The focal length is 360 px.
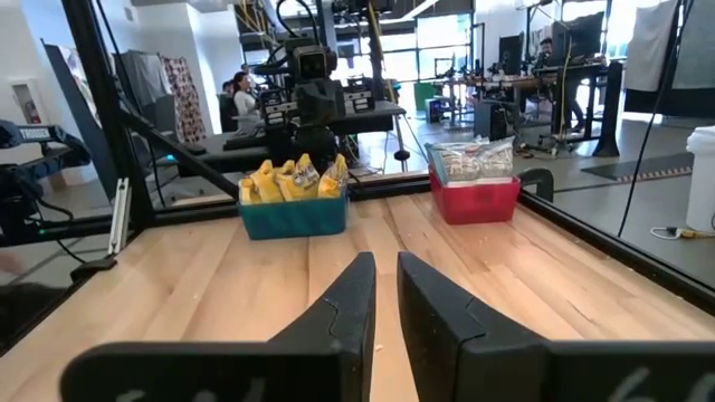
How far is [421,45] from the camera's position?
4451 mm

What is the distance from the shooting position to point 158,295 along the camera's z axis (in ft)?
1.538

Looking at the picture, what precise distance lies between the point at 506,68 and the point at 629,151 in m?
1.572

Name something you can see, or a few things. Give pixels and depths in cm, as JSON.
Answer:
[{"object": "blue bin", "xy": [293, 214], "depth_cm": 60.7}, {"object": "red bin", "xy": [475, 200], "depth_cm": 59.4}]

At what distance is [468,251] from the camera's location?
0.500m

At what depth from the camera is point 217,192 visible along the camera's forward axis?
857mm

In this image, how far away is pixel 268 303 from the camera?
42.7 cm

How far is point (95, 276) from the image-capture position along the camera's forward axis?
53.7 centimetres

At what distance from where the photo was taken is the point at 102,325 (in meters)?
0.417

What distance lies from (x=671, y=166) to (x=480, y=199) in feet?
11.274

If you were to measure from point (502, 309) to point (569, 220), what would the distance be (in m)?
0.249

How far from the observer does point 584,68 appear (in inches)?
141.69

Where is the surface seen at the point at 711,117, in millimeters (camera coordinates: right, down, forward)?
(3609, -857, 3644)

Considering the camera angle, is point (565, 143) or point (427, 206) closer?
point (427, 206)

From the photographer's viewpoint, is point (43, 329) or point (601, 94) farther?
point (601, 94)

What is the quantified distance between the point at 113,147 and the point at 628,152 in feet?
13.908

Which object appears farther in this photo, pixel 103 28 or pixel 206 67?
pixel 206 67

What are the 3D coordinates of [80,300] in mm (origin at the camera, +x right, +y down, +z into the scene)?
(-360, 130, 473)
